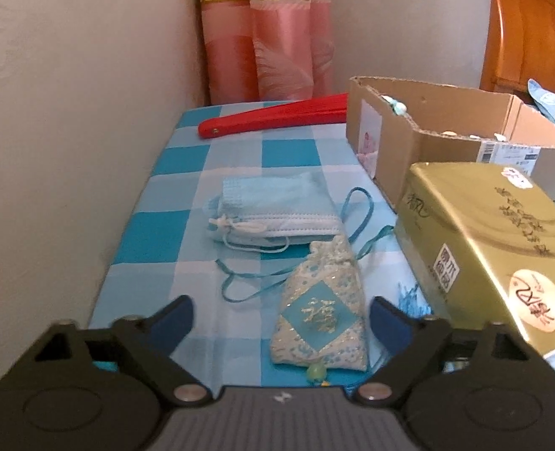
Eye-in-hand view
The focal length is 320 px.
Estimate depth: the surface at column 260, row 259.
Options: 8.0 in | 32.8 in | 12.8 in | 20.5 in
8.0 in
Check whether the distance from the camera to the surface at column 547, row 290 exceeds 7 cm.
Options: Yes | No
Yes
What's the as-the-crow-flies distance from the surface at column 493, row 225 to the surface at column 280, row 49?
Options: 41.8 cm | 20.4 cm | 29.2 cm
41.8 cm
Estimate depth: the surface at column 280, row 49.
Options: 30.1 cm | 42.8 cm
42.8 cm
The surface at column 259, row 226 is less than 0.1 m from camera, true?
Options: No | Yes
No
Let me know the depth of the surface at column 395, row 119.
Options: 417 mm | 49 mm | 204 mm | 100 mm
204 mm
